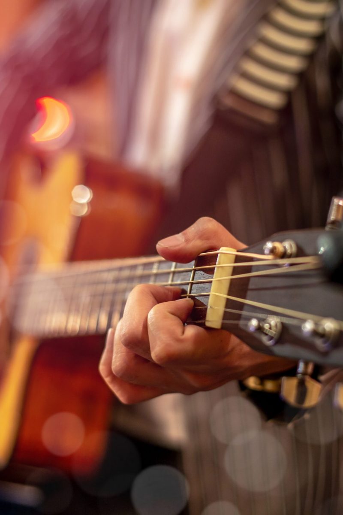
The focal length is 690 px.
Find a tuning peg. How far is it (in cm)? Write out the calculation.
Location: (301, 387)
Edge pixels: (298, 407), (306, 361)
Span in the image = sqrt((306 - 298)^2 + (407 - 361)^2) = 47 px
True span ≈ 2.4 cm
Distance from the camera = focal length * true span / span in the image = 690 * 2.4 / 47 = 35.2 cm
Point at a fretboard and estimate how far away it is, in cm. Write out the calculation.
Location: (91, 293)
Edge pixels: (10, 312), (211, 261)
Span in the image = sqrt((211 - 10)^2 + (312 - 261)^2) = 207 px
True span ≈ 15.5 cm
Distance from the camera = focal length * true span / span in the image = 690 * 15.5 / 207 = 51.7 cm
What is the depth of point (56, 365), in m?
0.632
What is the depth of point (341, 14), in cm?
52.6
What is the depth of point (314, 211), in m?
0.565
